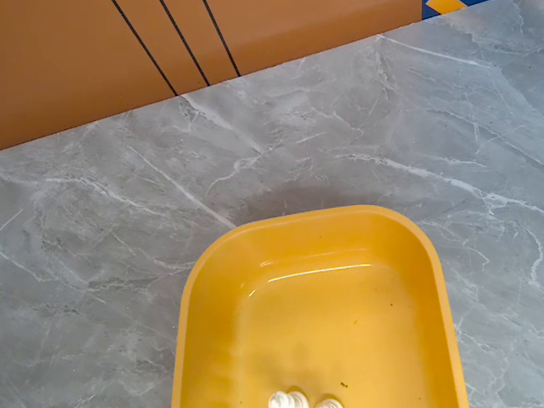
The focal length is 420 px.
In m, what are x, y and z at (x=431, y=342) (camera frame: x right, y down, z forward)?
(0.105, 0.085, 0.264)

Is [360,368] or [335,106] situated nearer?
[360,368]

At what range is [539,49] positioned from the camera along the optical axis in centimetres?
36.0

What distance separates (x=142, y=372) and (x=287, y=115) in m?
0.240

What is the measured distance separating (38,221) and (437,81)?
396 millimetres

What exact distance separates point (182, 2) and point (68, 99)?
0.550 ft

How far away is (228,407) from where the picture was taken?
29.7 centimetres

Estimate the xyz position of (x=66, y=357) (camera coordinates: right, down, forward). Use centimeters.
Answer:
(-16.1, 11.6, 36.6)

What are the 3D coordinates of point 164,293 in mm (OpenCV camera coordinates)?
(-85, 69, 365)

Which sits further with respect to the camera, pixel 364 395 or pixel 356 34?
pixel 356 34

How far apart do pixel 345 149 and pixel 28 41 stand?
0.303m

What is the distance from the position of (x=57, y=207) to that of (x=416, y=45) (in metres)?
0.376

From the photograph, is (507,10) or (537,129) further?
(507,10)

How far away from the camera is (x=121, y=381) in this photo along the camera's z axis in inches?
13.46

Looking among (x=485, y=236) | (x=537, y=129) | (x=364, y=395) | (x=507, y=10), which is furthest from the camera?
(x=507, y=10)

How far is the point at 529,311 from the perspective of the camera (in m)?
0.268

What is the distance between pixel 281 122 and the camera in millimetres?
410

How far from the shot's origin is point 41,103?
0.490 m

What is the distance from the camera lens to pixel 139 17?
0.417 m

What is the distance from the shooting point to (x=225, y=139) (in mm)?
422

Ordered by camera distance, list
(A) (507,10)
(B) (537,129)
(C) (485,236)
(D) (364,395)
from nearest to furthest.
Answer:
(D) (364,395) → (C) (485,236) → (B) (537,129) → (A) (507,10)

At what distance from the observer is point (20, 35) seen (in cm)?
42.6

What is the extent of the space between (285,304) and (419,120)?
0.190 meters
